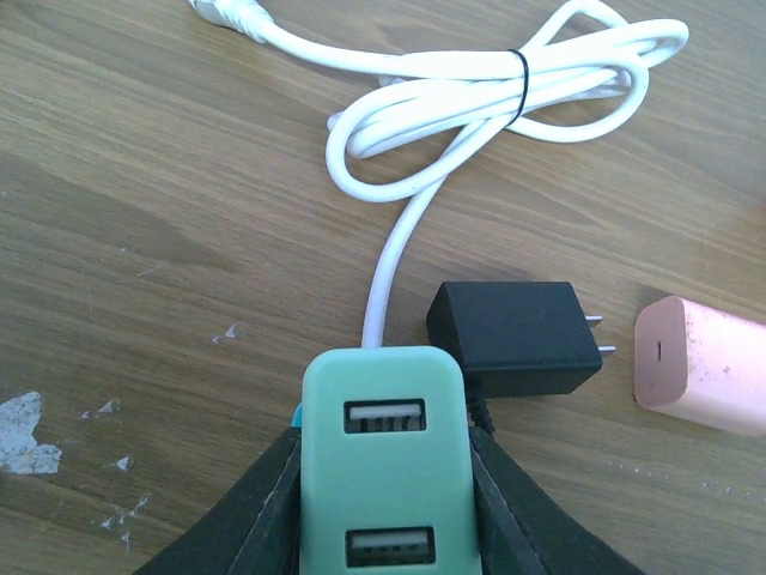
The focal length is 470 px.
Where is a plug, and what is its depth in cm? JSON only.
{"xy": [520, 340], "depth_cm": 14.9}
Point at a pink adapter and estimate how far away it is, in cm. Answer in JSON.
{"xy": [700, 356], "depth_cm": 16.3}
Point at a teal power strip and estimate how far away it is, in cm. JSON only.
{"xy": [387, 478], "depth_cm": 7.2}
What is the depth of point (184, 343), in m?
0.157
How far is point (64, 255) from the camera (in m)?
0.160
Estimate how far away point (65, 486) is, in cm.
13.5
